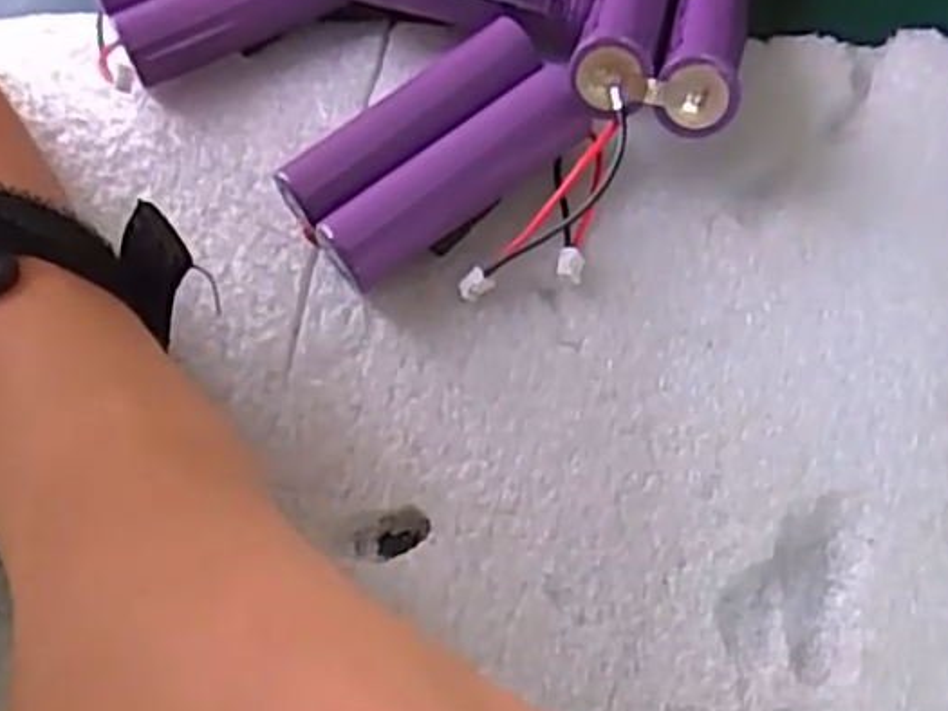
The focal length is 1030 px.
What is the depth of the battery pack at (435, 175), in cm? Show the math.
Opposite edges: (333, 263), (574, 90)
Physical size ≈ 6.8 cm
Size in the image = √((574 − 333)² + (263 − 90)²) = 297 px
Distance = focal length × physical size / size in the image = 1030 × 6.8 / 297 = 23.6 cm
